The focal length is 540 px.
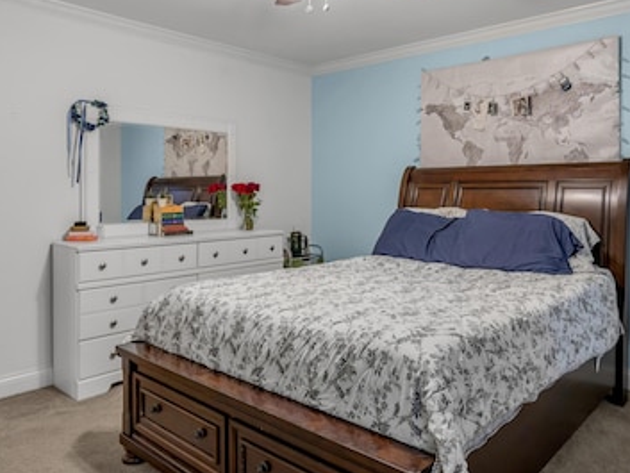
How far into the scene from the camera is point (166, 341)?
249 cm

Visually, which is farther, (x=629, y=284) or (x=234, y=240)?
(x=234, y=240)

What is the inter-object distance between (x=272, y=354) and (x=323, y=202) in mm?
3168

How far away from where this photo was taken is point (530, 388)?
1.92 m

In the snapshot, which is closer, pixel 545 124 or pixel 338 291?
pixel 338 291

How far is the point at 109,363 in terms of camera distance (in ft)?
11.5

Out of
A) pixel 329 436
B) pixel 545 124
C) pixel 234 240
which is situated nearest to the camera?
pixel 329 436

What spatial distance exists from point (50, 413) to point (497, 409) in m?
2.55

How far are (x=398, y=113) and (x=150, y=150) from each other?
1.96m

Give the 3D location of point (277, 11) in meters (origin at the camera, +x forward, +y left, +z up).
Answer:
(3.53, 0.24, 1.49)

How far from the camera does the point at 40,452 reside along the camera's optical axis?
8.97 ft

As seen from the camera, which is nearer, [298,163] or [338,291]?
[338,291]

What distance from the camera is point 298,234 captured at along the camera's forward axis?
4910 millimetres

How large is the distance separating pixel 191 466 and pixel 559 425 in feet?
5.28

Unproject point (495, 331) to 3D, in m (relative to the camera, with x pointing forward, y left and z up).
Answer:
(1.85, -0.64, -0.33)

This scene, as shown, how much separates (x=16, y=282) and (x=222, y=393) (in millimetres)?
2072

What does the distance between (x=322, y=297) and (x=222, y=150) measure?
248 centimetres

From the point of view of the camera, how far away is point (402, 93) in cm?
433

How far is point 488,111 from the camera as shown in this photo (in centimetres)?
376

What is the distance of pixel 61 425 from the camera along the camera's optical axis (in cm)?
303

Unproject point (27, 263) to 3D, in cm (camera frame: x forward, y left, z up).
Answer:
(353, 176, -16)

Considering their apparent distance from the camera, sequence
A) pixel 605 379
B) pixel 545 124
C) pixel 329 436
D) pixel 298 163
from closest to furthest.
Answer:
pixel 329 436 → pixel 605 379 → pixel 545 124 → pixel 298 163

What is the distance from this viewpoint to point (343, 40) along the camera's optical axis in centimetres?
413
